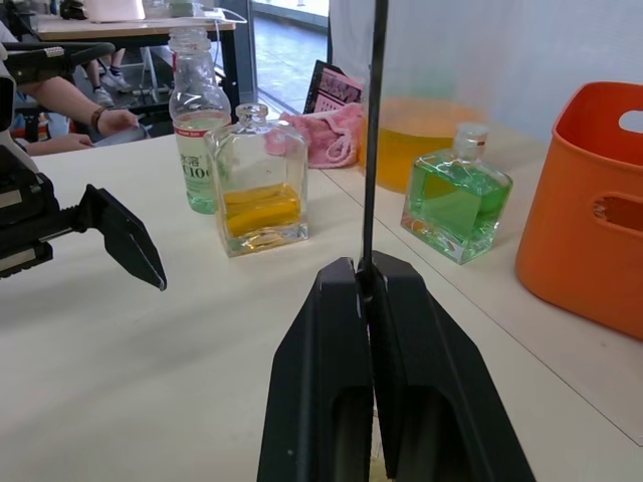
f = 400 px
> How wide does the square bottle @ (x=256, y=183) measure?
Looks like 89 mm.
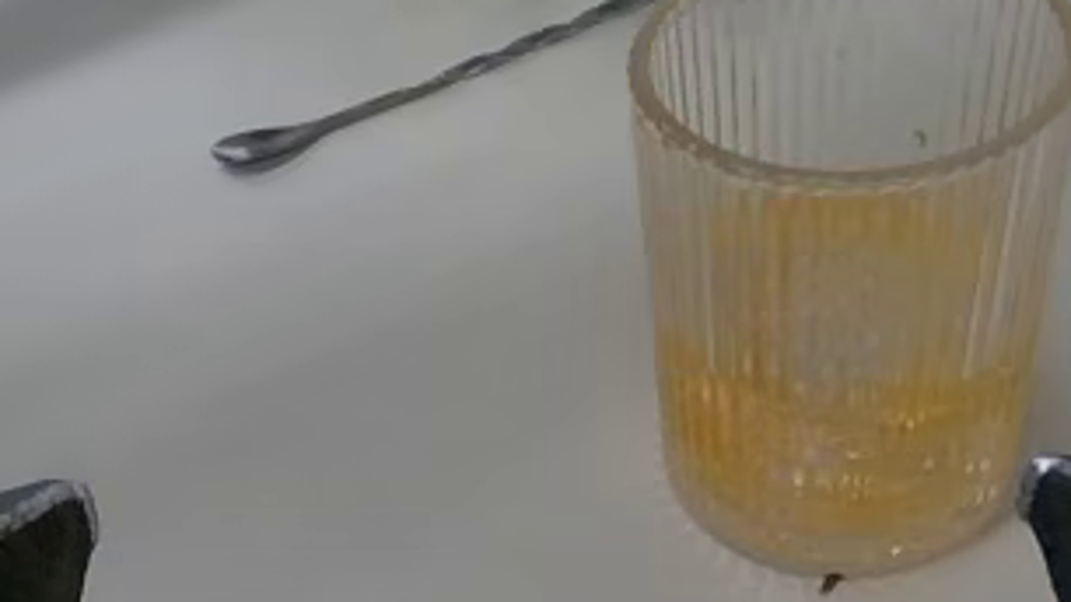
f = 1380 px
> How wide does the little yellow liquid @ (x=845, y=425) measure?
Looks like 63 mm.
